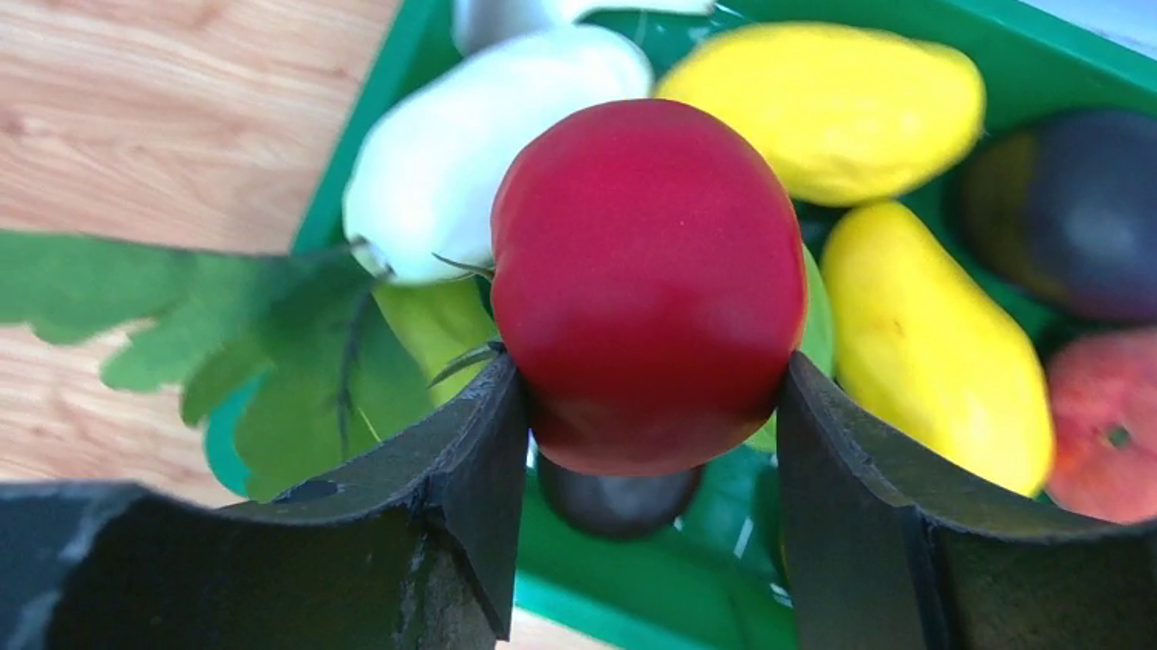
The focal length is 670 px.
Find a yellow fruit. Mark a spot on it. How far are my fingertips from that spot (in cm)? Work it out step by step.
Where the fingertips would meet: pixel (659, 365), depth ≈ 14.9 cm
Yellow fruit: pixel (855, 102), depth ≈ 22.2 cm
Ahead = object depth - fingertip depth = 22.2 - 14.9 = 7.3 cm
Right of the fingertips ≈ 6.5 cm
Down from the fingertips ≈ -7.9 cm
Distance = sqrt(ahead^2 + right^2 + down^2) = sqrt(7.3^2 + 6.5^2 + (-7.9)^2) = 12.6 cm
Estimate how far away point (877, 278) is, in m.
0.230
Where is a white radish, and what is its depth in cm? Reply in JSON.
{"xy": [447, 140], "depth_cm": 19.3}
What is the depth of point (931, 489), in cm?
7.7
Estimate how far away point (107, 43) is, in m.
0.272
